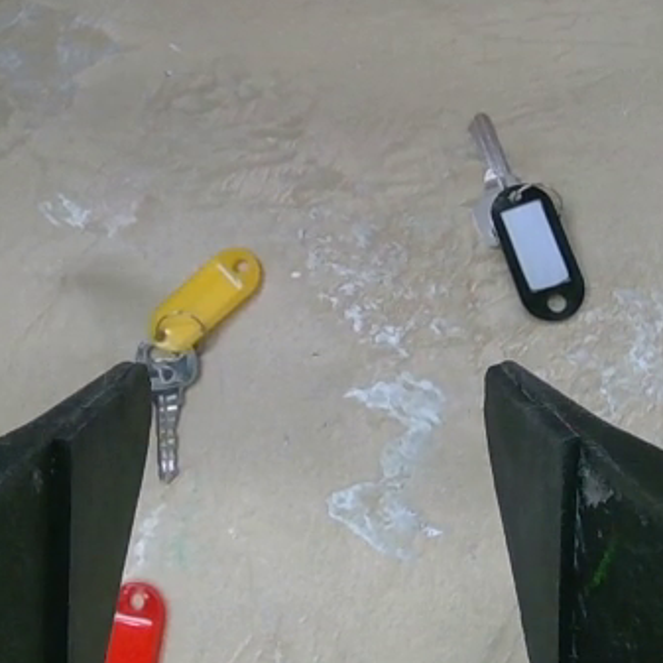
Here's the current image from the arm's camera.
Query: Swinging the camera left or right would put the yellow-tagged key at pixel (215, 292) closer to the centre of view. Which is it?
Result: left
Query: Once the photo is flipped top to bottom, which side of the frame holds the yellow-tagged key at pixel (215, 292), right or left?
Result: left
